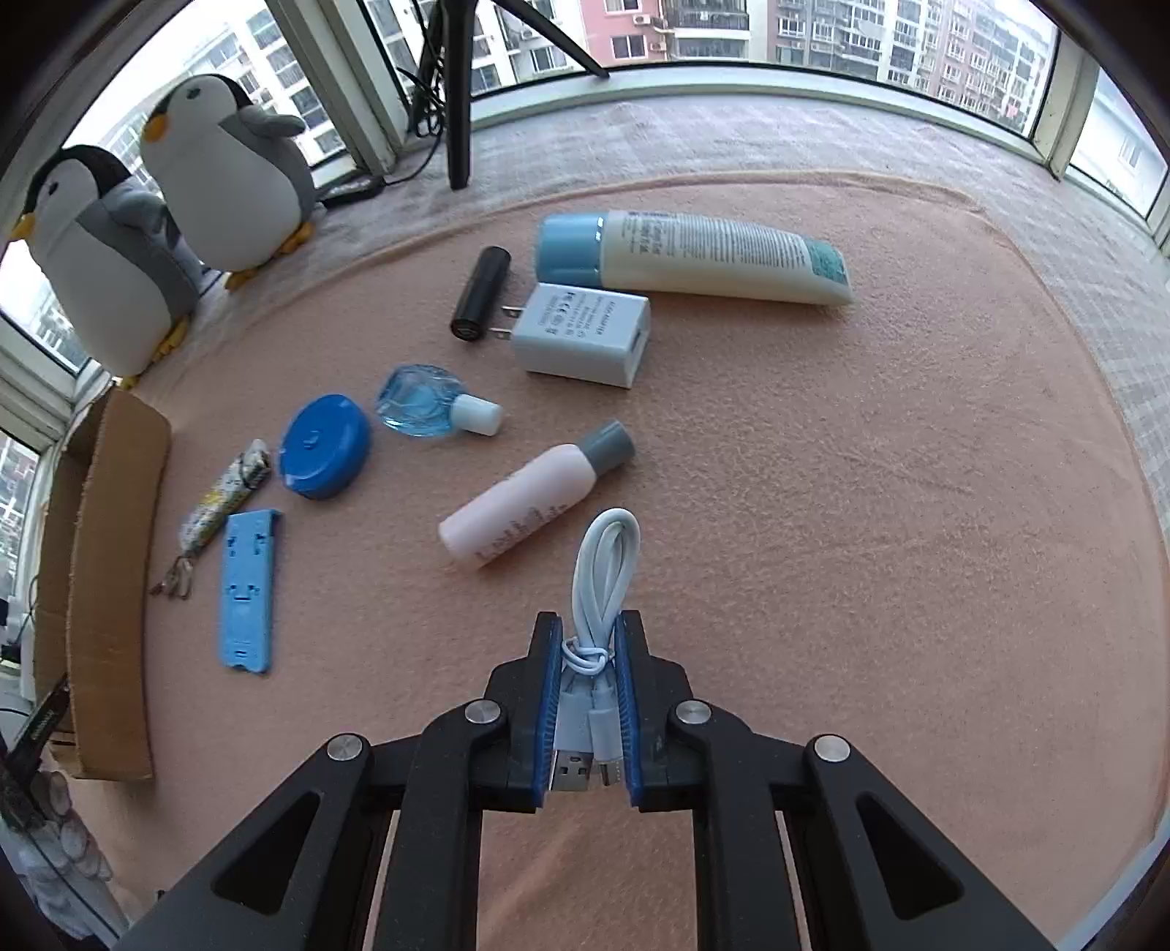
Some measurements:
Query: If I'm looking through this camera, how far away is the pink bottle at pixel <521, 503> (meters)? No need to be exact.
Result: 0.15 m.
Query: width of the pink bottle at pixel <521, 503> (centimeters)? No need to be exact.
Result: 2 cm.
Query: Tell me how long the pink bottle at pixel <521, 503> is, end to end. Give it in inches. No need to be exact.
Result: 3 in.
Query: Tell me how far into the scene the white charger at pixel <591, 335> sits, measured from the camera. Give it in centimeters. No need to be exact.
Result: 16 cm.
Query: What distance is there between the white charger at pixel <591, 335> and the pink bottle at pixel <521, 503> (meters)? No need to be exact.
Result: 0.07 m.
